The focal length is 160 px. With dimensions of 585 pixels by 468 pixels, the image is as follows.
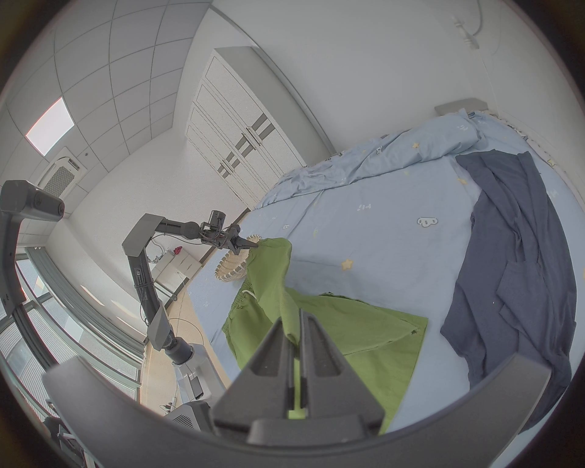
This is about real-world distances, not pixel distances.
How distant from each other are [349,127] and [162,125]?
12.552 ft

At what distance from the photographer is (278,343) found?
0.06 m

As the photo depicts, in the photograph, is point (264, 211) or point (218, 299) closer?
point (218, 299)

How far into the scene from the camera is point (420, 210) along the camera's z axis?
1.160 feet

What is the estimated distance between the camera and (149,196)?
2565mm

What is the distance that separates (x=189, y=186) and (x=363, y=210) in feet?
12.28

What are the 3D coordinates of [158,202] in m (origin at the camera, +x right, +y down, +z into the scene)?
(-2.821, -0.669, 2.682)

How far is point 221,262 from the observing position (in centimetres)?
75.6

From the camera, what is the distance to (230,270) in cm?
74.2

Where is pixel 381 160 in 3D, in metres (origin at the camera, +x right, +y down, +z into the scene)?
(0.394, -0.328, 0.600)

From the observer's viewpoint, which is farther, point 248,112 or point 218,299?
point 248,112

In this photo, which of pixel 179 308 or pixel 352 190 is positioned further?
pixel 179 308

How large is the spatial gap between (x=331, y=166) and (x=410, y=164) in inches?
19.12

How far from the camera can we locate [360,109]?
3.915 ft

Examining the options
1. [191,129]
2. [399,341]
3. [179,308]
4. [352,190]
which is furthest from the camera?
[179,308]

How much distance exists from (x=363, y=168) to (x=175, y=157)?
3.95 m

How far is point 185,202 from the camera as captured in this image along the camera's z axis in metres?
3.02

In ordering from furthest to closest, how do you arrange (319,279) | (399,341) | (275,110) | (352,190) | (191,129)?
(191,129), (275,110), (352,190), (319,279), (399,341)

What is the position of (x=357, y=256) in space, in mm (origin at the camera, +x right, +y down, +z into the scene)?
(172, 59, 396)

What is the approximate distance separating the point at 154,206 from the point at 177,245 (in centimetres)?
96.5

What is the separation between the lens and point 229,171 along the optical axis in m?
2.15

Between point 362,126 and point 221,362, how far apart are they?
6.485 feet

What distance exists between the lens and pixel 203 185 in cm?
320.3
